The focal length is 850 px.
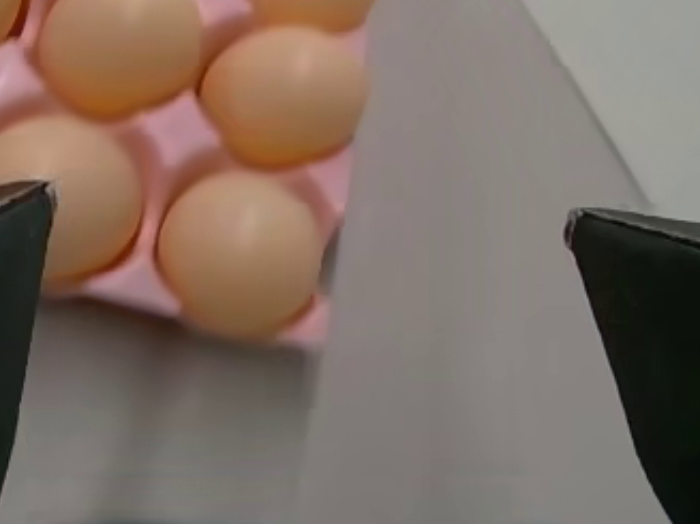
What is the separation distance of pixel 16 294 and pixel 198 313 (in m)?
0.104

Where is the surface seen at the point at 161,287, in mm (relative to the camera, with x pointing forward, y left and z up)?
(189, 42, -6)

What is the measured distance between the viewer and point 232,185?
197 mm

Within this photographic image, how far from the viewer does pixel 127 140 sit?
20.0 centimetres

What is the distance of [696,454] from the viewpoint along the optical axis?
0.084 m

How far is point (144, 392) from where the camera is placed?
7.95 inches

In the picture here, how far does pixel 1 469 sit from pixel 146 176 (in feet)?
0.414

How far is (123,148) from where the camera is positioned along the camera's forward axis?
0.198 m

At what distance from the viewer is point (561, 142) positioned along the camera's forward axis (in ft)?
0.979

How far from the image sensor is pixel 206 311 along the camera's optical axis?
0.188 meters

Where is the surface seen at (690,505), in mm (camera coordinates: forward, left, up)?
(86, -31, -22)

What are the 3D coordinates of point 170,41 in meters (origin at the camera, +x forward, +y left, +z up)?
(0.202, 0.044, 0.054)

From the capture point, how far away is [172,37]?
0.202 meters

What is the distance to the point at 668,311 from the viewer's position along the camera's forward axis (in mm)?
86

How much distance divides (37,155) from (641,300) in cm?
13.2

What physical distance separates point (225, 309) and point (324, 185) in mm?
48

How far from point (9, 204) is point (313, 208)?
0.429ft

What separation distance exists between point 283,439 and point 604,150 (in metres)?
0.165
